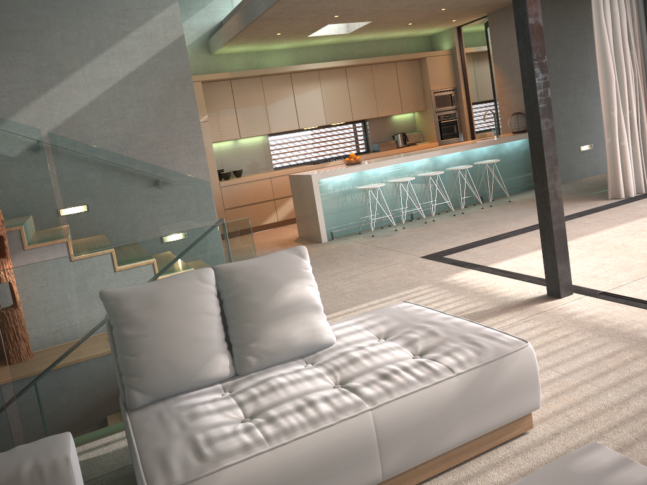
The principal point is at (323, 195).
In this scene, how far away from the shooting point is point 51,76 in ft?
19.2

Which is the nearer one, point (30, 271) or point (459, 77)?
point (30, 271)

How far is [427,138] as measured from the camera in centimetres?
1068

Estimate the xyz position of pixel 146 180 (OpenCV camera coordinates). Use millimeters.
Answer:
(-1590, -138, 5010)

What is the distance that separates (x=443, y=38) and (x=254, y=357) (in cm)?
933

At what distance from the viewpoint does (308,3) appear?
669 centimetres

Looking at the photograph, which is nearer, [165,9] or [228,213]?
[165,9]

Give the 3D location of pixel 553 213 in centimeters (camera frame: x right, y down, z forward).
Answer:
(157, 12, 382)

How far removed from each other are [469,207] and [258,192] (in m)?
3.29

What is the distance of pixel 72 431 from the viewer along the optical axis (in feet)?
9.38

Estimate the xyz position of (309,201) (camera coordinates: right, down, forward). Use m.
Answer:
(-0.19, 0.08, 7.36)

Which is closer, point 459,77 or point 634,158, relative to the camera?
point 634,158

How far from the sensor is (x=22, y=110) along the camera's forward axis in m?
5.75

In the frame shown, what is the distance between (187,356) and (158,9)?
196 inches

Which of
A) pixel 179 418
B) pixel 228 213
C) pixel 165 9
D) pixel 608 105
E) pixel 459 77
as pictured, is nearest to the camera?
pixel 179 418

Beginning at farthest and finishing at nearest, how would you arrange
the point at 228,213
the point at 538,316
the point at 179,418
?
the point at 228,213 → the point at 538,316 → the point at 179,418

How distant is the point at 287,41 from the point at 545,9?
4091 millimetres

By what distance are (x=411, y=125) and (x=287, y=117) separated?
2.76 m

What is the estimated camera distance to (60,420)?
283 cm

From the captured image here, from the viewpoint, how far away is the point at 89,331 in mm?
2876

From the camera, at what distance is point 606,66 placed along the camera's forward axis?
683 centimetres

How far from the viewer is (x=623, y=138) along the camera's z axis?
6.92 metres

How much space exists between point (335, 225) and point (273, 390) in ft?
17.3
